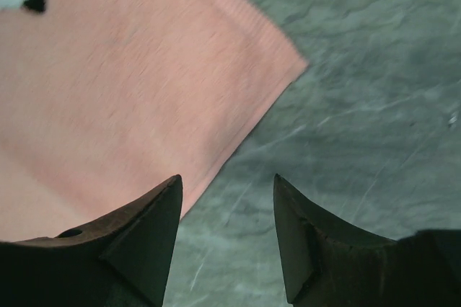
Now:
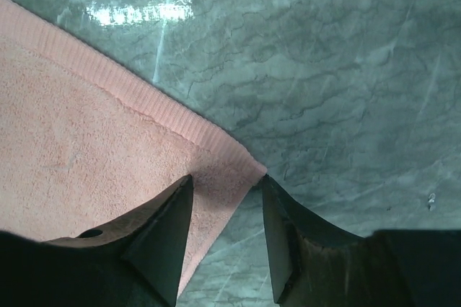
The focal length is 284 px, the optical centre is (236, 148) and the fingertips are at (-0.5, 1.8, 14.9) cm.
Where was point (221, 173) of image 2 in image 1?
[263, 66]
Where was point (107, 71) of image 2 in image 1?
out of view
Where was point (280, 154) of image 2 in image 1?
[320, 54]
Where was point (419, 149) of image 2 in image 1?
[448, 64]
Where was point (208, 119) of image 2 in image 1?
[262, 10]
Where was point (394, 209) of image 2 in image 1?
[417, 125]
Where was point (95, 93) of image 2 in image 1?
out of view
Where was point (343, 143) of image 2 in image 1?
[380, 49]
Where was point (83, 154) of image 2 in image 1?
[142, 31]
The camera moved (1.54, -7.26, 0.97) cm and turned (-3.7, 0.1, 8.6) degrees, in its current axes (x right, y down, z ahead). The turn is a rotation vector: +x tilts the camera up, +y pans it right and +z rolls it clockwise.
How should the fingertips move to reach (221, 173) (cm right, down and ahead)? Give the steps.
Match in image 1: (263, 66)
Lens distortion: small
Without the rotation = (263, 66) rotated by (3.7, -0.1, -8.6) degrees = (249, 43)
Disparity in y = 43 - 173 = -130 px
Pixels from centre = 43 - 148 = -105 px
Depth = (focal length * move down - pixels from centre * move ahead) / disparity = (284 * (-7.26) - (-105) * 0.97) / (-130) = (-2061.84 - (-101.85)) / (-130) = -1959.99 / (-130) = 15.1 cm
Right of the camera = (x - centre x) * depth / focal length = (221 - 236) * 15.1 / 284 = -0.8 cm
Down from the camera = (y - centre y) * depth / focal length = (173 - 148) * 15.1 / 284 = 1.3 cm
From the fingertips = (right, down, depth) - fingertips = (-0.8, 1.3, 15.1) - (-0.5, 1.8, 14.9) = (-0.3, -0.5, 0.2) cm
Between the fingers? maybe
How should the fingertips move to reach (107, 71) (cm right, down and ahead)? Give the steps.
Match in image 1: out of view, so can't triangulate
Depth by eye ~ 13.3 cm
Right of the camera = (x - centre x) * depth / focal length = (107 - 236) * 13.3 / 284 = -6.0 cm
Down from the camera = (y - centre y) * depth / focal length = (71 - 148) * 13.3 / 284 = -3.6 cm
From the fingertips = (right, down, depth) - fingertips = (-6.0, -3.6, 13.3) - (-0.5, 1.8, 14.9) = (-5.5, -5.4, -1.6) cm
Between the fingers? no
